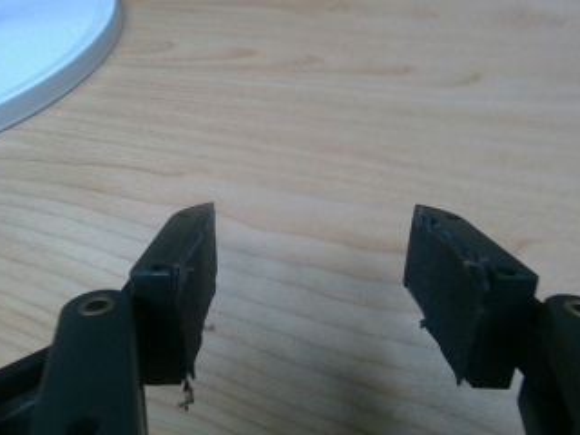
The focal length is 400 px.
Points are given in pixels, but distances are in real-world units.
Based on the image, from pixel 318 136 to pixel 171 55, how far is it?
0.106 metres

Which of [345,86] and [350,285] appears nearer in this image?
[350,285]

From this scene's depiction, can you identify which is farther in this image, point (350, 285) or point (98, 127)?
point (98, 127)

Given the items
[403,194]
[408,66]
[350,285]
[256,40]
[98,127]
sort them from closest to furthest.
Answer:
[350,285]
[403,194]
[98,127]
[408,66]
[256,40]

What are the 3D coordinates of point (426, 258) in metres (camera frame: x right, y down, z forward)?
(0.030, 0.009, 0.089)

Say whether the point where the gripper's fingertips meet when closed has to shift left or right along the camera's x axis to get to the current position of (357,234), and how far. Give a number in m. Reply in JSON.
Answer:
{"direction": "right", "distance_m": 0.021}

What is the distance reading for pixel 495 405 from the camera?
0.110m

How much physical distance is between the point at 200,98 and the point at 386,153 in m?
0.095

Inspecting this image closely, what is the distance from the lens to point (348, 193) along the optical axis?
0.156 m

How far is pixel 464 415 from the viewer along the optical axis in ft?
0.356

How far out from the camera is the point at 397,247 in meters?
0.140

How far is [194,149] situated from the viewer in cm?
17.3

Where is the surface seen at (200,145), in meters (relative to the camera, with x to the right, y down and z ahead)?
(-0.040, -0.032, 0.174)

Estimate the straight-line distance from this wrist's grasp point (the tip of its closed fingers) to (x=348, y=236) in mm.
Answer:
36

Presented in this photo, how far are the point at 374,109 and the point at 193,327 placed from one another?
0.142 m

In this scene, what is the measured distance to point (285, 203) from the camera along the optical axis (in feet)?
0.504

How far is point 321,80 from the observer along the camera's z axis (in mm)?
200

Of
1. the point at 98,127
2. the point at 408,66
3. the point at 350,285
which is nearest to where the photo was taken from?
the point at 350,285

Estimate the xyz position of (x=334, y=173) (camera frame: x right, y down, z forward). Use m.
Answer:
(0.018, -0.018, 0.162)

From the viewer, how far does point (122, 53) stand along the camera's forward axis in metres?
0.223

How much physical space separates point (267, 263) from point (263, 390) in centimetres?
4.2

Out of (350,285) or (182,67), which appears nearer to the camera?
(350,285)

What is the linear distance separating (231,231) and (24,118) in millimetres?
130

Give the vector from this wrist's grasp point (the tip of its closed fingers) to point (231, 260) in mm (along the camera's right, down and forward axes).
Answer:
(-25, 9, 27)

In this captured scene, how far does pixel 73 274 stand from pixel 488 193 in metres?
0.157

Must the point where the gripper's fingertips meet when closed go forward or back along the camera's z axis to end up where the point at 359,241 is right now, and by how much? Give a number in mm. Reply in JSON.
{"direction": "forward", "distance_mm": 30}

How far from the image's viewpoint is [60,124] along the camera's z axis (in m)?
0.187
